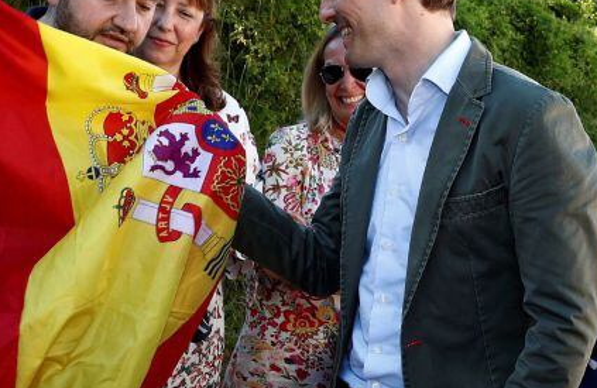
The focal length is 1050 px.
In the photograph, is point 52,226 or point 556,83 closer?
point 52,226

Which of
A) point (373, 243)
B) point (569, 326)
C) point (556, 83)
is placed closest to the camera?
point (569, 326)

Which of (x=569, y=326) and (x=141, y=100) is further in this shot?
(x=141, y=100)

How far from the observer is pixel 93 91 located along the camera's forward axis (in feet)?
9.42

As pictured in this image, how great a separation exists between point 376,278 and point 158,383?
62 cm

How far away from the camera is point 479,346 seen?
256 cm

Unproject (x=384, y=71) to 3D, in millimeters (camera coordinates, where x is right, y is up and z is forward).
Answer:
(233, 332, 2842)

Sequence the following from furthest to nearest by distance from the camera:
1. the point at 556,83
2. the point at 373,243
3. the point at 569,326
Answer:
the point at 556,83 > the point at 373,243 > the point at 569,326

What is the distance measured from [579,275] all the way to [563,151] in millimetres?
295

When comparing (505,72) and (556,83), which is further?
(556,83)

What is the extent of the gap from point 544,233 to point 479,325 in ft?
0.98

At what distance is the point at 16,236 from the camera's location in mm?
2745

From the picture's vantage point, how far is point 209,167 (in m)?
2.84

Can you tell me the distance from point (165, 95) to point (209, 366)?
1.61m

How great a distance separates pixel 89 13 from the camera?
306 centimetres

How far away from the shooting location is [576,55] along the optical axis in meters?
15.5

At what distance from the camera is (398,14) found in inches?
109

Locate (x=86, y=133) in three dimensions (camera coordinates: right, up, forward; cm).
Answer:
(-56, 16, 284)

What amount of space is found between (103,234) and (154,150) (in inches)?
11.0

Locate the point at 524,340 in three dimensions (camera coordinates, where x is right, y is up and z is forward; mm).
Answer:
(554, -360, 2550)

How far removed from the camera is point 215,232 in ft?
9.32

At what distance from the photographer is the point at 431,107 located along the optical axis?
9.01ft

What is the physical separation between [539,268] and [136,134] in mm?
1141
